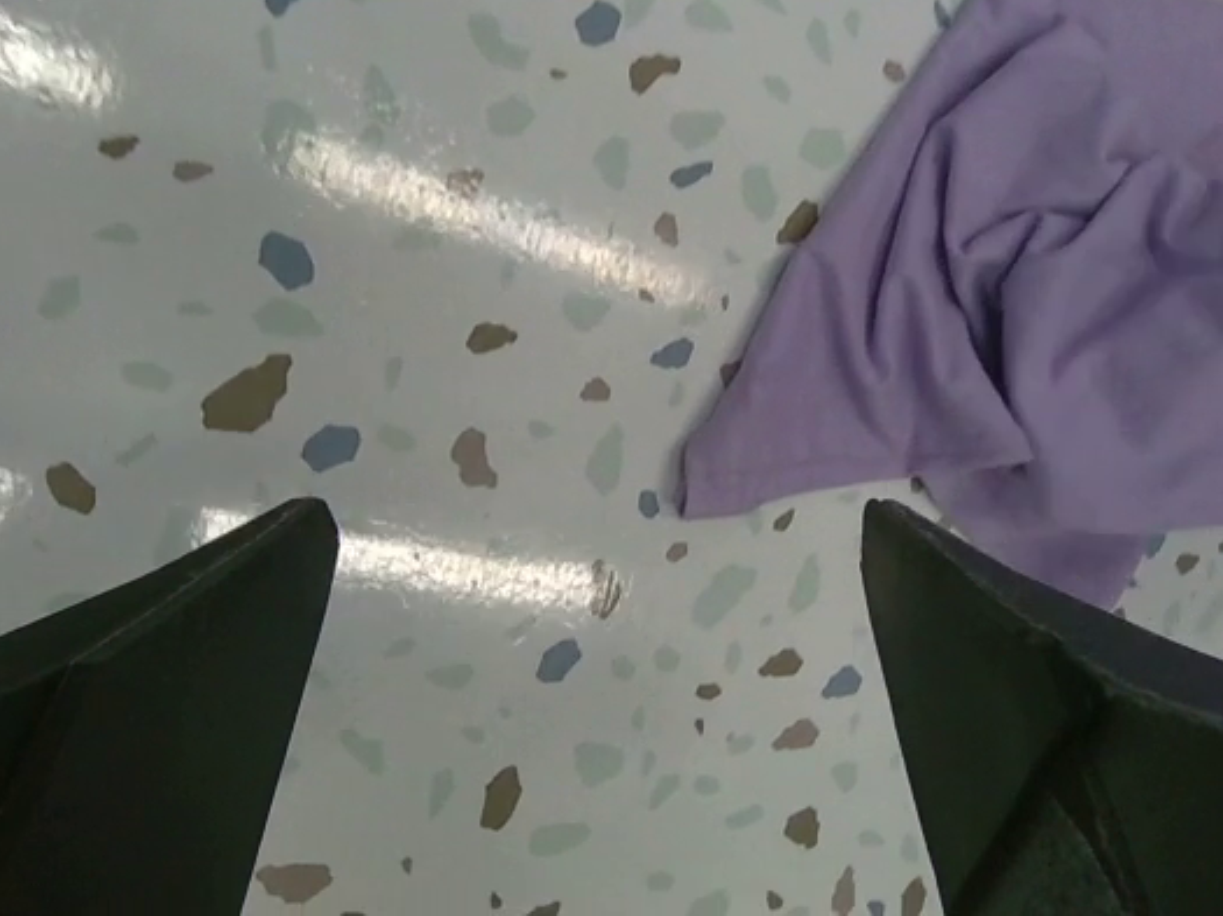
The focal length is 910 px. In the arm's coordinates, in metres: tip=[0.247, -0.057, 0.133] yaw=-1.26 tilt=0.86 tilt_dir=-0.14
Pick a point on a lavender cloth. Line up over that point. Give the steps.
Lavender cloth: at (1072, 304)
Where the gripper would land: (413, 415)
Error right in the picture ≈ 0.237 m
Error up in the picture ≈ 0.030 m
Picture right, in the arm's axes = (cos(yaw), sin(yaw)) = (cos(-1.26), sin(-1.26)) = (0.306, -0.952)
Picture up, in the arm's axes = (-sin(yaw), cos(yaw)) = (0.952, 0.306)
Move = error right × picture right + error up × picture up = 0.237 × (0.306, -0.952) + 0.030 × (0.952, 0.306) = (0.101, -0.216) m
Goal = tip + move = (0.247, -0.057) + (0.101, -0.216) = (0.348, -0.273) m
Length of the move = √(0.101² + (-0.216)²) = 0.238 m
Lined up to begin with (within 0.02 m)? 0.238 ≥ 0.02, so no
